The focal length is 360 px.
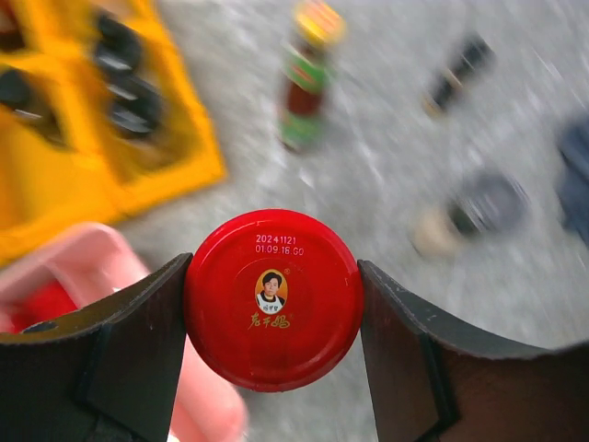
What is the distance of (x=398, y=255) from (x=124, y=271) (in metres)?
0.318

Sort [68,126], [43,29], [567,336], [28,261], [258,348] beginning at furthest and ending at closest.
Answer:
[567,336], [43,29], [68,126], [28,261], [258,348]

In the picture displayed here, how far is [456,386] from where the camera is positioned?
2.29 inches

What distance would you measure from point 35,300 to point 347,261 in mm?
332

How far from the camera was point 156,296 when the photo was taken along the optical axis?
0.102 m

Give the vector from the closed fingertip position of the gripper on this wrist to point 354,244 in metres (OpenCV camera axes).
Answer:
(0.080, 0.008, 0.286)

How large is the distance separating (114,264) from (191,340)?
31.6 cm

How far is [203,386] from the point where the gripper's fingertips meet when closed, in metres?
0.280

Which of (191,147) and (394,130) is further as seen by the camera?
(394,130)

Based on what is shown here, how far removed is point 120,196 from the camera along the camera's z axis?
376mm

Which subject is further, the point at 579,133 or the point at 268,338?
the point at 579,133

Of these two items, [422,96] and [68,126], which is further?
[422,96]

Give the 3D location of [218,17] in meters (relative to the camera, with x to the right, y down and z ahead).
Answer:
(-0.107, -0.295, 0.512)

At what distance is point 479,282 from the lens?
436mm

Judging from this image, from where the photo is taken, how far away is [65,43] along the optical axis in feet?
1.329

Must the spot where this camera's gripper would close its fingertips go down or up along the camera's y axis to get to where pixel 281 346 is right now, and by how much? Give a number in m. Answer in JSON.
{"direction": "down", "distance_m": 0.024}

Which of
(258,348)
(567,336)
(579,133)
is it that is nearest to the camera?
(258,348)

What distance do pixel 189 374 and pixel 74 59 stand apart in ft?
1.175

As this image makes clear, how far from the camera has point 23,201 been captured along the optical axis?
41.2 cm

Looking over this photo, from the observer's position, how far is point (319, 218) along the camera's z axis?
441 millimetres

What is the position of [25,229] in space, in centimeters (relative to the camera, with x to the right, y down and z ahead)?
(-27.7, 0.7, 36.8)

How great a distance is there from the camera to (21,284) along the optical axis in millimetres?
320

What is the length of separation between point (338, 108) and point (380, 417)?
1.433 feet

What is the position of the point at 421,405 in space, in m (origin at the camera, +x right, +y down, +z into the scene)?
(0.026, 0.037, 0.073)

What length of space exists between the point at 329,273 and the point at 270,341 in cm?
3.1

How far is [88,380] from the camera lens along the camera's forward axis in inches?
2.71

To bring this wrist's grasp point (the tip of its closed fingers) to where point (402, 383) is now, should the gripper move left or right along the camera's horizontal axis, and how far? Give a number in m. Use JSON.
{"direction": "right", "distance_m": 0.032}
